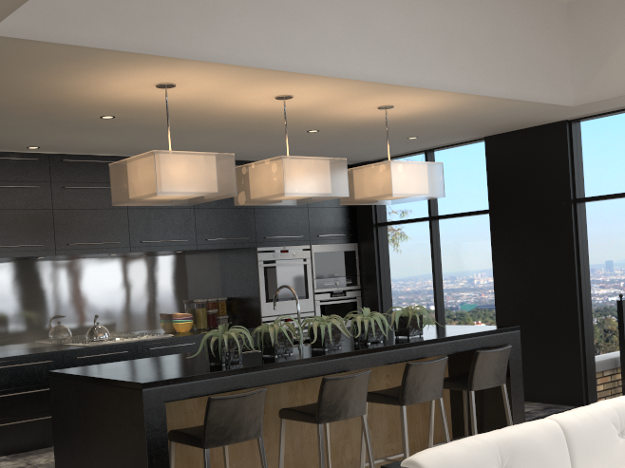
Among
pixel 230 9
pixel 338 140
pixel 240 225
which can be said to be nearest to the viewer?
pixel 230 9

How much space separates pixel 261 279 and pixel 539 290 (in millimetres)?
2715

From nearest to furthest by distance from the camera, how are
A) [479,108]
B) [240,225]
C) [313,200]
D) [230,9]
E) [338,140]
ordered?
[230,9], [313,200], [479,108], [338,140], [240,225]

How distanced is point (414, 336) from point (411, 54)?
74.8 inches

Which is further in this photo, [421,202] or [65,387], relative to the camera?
[421,202]

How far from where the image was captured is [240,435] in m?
4.42

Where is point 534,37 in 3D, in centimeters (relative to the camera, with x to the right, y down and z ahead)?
(168, -149, 654)

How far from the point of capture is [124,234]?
24.8 ft

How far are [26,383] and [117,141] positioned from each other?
7.05ft

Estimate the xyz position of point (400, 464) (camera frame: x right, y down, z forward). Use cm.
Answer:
(36, 96, 344)

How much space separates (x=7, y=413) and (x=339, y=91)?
3.79 metres

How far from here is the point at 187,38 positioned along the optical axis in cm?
450

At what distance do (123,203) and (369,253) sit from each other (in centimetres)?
462

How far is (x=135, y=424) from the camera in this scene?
4.20 m

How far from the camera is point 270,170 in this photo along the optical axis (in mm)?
5314

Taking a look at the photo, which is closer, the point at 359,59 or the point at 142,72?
the point at 142,72

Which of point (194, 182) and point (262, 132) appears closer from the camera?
point (194, 182)

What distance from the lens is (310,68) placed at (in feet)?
16.5

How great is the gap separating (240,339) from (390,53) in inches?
82.8

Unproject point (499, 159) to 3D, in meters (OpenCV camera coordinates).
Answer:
(1.75, -0.70, 7.99)

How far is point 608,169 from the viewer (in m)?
7.26

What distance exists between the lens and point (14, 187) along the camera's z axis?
22.7 feet

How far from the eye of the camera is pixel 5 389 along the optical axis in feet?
22.2
